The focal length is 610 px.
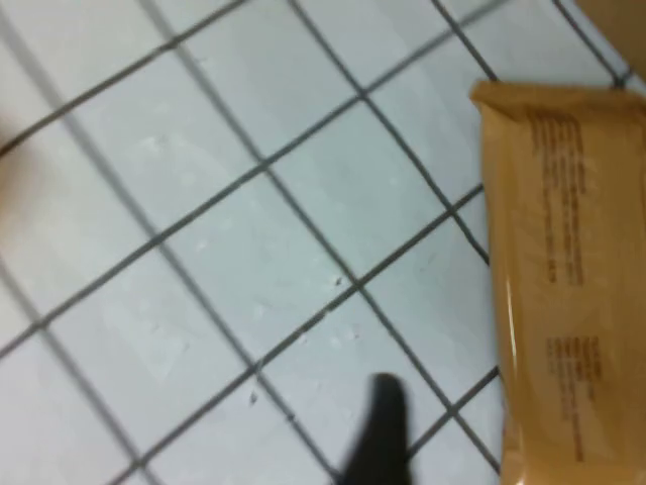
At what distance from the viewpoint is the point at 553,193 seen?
0.196 m

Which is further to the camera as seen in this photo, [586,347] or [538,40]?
[538,40]

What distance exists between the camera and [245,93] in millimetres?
204

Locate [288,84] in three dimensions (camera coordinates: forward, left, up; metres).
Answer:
(0.207, 0.011, 0.058)

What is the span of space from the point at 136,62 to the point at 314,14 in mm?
62

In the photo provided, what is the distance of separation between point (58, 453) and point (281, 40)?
0.147 meters

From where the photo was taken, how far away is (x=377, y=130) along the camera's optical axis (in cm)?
20.9

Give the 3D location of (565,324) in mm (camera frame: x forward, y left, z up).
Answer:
(188, -74, -21)

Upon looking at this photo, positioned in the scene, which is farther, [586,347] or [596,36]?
[596,36]

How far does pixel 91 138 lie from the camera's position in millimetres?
194

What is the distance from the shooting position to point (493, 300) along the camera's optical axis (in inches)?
7.45

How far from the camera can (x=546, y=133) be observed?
20.0 centimetres

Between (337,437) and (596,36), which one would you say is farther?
(596,36)

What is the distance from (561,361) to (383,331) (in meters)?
0.054

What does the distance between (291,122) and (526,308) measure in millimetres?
96

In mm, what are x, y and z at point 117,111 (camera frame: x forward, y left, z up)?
(197, 65, 46)

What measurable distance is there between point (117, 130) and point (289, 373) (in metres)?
0.094

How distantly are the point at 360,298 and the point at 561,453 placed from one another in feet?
0.247

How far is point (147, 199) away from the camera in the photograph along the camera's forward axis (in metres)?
0.194

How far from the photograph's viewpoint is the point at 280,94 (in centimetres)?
20.6

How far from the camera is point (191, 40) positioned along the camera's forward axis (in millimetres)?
205
